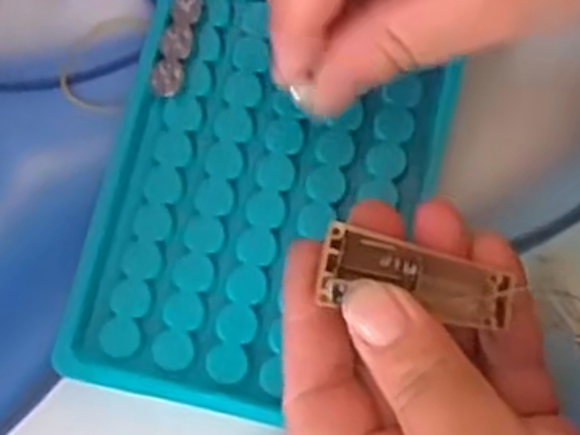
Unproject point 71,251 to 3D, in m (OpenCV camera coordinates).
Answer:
(-0.065, 0.010, 0.290)

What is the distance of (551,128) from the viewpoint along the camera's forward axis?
0.960 ft

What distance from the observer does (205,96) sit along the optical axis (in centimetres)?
29.4

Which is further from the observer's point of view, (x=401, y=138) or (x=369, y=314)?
(x=401, y=138)

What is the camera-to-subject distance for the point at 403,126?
0.29m

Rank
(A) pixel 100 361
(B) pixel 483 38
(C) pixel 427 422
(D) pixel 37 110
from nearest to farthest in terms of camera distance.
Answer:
(C) pixel 427 422 < (B) pixel 483 38 < (A) pixel 100 361 < (D) pixel 37 110

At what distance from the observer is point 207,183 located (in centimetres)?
28.7

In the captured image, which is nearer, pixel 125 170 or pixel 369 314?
pixel 369 314

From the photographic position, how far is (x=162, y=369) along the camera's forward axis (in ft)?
0.90

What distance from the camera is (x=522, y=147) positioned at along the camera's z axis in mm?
292

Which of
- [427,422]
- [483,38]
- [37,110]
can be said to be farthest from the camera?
[37,110]

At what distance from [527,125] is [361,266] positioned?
78mm

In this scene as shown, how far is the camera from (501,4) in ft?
0.77

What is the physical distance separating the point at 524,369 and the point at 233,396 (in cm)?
8.0

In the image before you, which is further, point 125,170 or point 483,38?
point 125,170

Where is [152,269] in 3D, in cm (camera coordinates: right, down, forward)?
(-4.0, 1.5, 28.1)

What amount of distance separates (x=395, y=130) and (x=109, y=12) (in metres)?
0.10

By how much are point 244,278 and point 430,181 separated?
6.2 centimetres

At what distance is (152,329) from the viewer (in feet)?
0.91

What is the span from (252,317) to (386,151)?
0.06m

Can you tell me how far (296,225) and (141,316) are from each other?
2.04 inches

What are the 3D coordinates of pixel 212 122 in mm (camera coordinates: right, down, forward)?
(-23, -29, 292)

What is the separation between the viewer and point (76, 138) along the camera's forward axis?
0.30 meters
